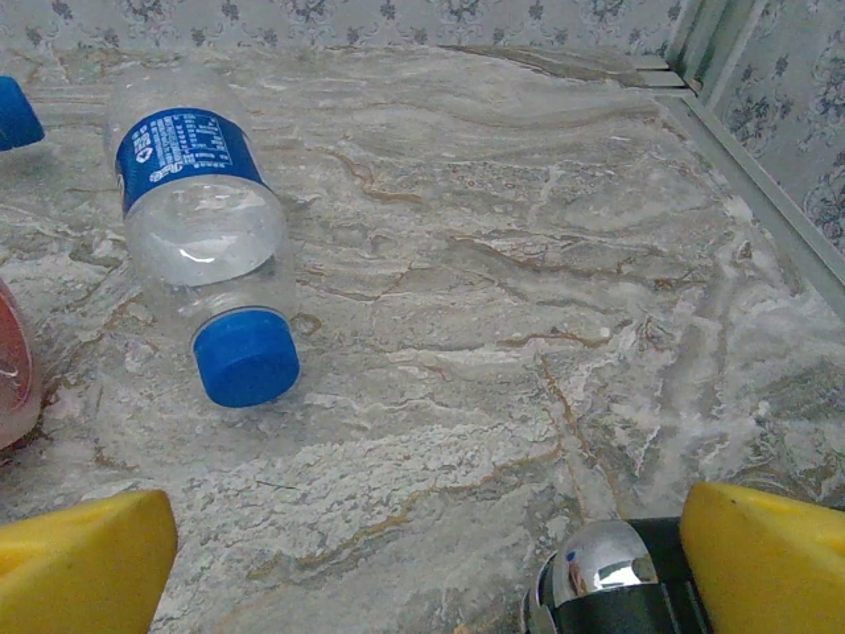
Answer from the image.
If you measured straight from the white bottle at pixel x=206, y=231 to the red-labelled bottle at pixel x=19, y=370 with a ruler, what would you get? ~73 millimeters
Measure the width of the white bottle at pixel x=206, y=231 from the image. ~53 millimeters
